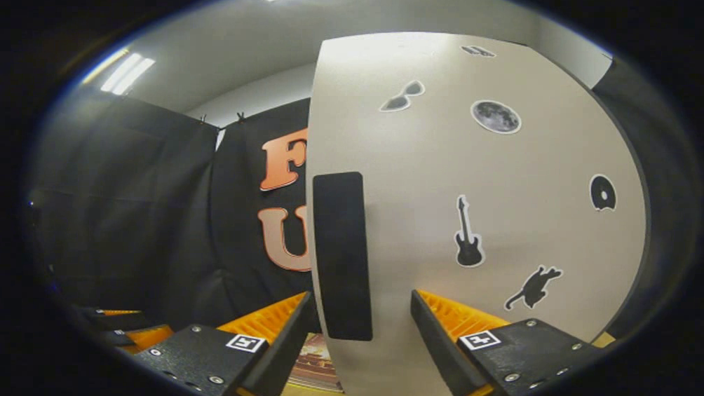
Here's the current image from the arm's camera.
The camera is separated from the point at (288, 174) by 963 millimeters.
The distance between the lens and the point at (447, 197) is 153 millimeters.
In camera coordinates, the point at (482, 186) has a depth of 149 millimeters.
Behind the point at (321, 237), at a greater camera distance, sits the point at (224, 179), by 835 millimeters.
